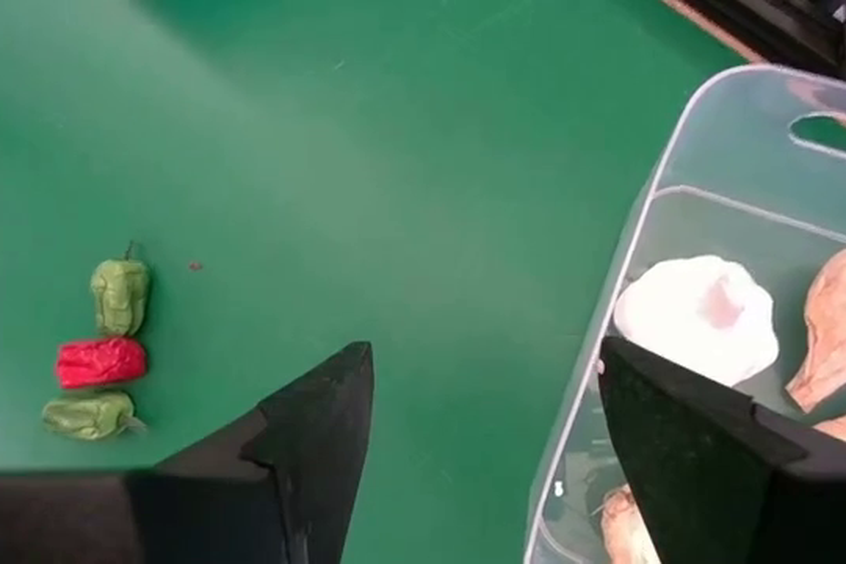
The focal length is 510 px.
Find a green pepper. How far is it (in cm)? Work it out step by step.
Pixel: (121, 279)
Endpoints: (119, 259), (119, 336)
Span in the image = 336 - 259 = 77 px
Actual span ≈ 3.6 cm
Depth = focal length · actual span / span in the image = 510 · 3.6 / 77 = 23.8 cm
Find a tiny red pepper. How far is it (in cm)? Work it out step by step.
Pixel: (104, 361)
Endpoints: (98, 340), (103, 384)
Span in the image = √((103 - 98)² + (384 - 340)²) = 44 px
Actual span ≈ 2.0 cm
Depth = focal length · actual span / span in the image = 510 · 2.0 / 44 = 23.2 cm
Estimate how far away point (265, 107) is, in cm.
26.6
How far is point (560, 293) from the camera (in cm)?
22.9
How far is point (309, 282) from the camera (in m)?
0.244
